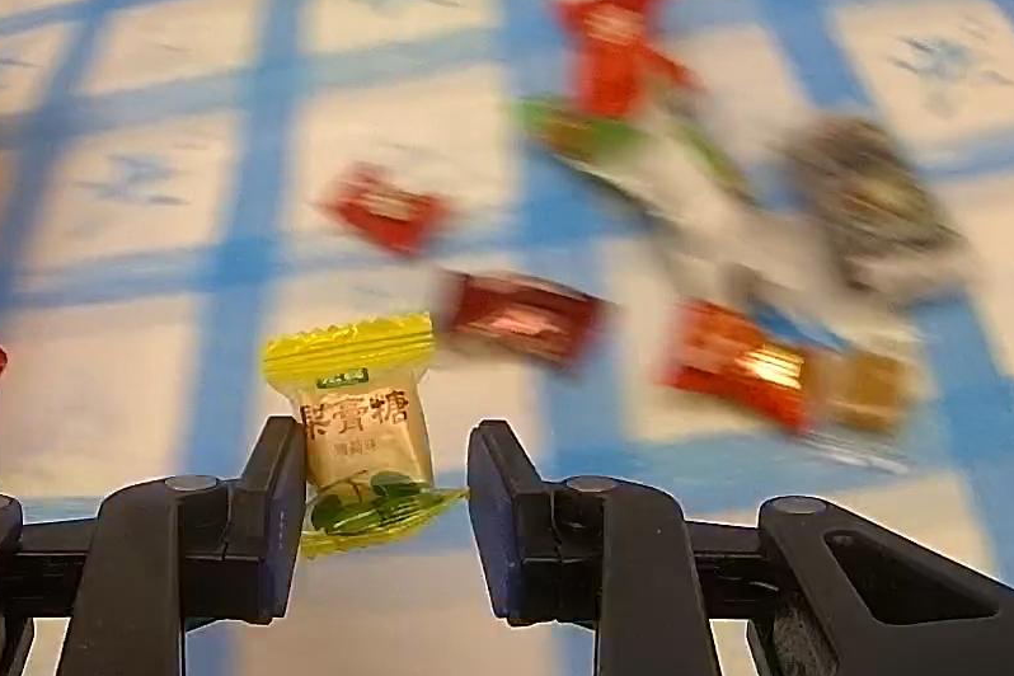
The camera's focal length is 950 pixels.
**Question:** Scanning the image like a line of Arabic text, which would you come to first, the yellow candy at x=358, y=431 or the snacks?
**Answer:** The snacks.

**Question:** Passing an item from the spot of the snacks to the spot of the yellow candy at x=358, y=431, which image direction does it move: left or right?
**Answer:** Left.

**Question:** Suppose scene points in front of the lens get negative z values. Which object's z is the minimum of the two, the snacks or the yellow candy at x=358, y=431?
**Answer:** The snacks.

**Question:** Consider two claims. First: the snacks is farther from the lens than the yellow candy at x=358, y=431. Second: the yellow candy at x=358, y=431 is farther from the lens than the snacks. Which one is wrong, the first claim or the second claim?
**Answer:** The second claim.

